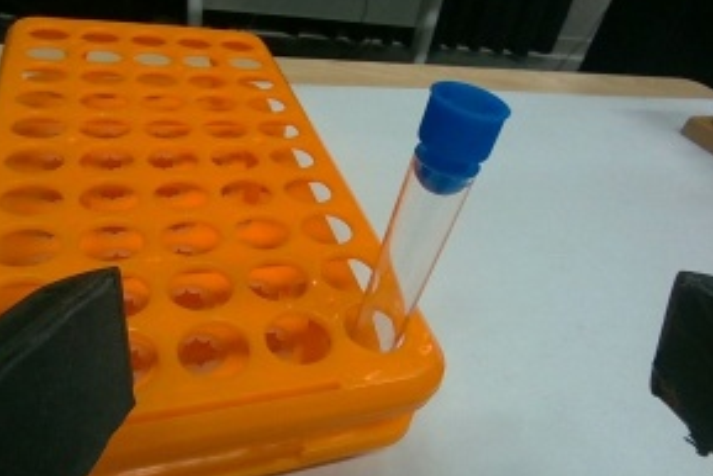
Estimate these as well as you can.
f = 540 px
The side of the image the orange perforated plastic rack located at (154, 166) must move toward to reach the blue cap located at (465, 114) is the right.
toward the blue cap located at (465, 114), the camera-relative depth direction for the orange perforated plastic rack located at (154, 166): closer
